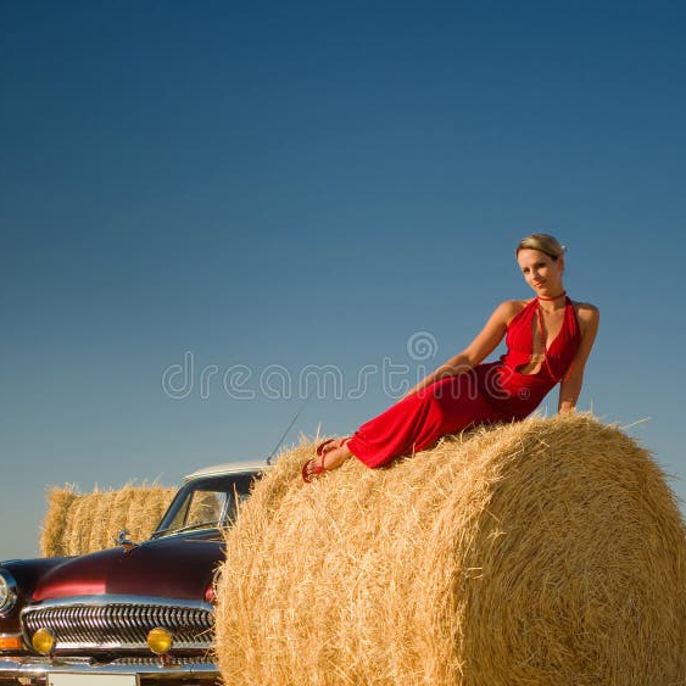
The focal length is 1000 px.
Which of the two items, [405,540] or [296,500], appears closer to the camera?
[405,540]

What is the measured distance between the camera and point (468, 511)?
4276 millimetres

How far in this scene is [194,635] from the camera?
527cm

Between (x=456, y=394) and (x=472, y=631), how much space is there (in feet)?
4.02

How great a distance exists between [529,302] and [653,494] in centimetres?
118

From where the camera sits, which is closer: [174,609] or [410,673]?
[410,673]

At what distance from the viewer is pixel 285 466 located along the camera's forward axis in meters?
5.42

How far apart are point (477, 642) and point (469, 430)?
110cm

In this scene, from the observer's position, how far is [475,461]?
4445 millimetres

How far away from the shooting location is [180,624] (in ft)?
17.4

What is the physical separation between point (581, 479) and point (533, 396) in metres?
0.52

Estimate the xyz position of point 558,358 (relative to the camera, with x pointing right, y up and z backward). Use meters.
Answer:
(1.10, -0.08, -5.07)

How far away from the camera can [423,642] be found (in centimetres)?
414

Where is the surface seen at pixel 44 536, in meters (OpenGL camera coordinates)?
(-4.42, -2.88, -14.71)

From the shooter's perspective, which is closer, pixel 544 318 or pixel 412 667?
pixel 412 667

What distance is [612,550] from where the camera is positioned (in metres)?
4.87

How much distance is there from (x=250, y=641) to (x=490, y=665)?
129cm

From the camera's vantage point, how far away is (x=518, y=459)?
4553mm

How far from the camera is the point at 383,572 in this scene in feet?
14.3

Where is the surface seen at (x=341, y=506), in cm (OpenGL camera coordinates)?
(-1, -79, -480)

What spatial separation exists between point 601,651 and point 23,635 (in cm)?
333
